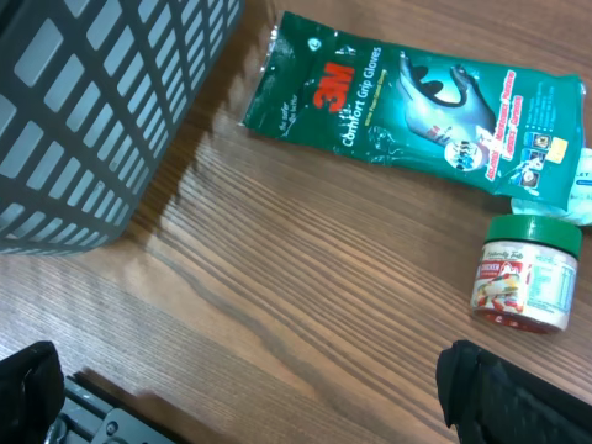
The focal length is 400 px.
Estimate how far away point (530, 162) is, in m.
0.344
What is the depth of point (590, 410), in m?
0.063
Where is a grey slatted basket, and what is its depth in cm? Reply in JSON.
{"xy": [31, 152], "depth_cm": 18.4}
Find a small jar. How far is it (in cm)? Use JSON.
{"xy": [524, 281], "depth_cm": 30.5}
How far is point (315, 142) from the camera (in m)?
0.384
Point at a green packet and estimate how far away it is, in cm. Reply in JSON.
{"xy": [461, 119], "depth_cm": 36.9}
